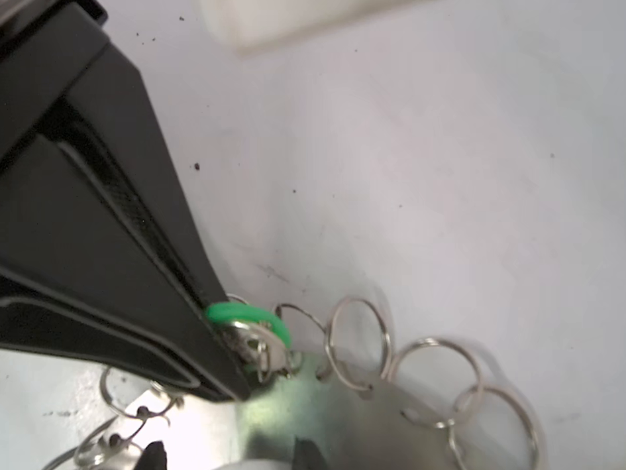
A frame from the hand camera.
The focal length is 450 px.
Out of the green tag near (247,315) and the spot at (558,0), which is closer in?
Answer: the green tag near (247,315)
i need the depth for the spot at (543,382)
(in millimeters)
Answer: 130 mm
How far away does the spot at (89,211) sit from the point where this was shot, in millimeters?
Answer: 69 mm
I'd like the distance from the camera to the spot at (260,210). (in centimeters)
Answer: 14.9 cm
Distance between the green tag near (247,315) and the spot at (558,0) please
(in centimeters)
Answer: 14.4 cm
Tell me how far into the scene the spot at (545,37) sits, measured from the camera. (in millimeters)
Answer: 159 mm
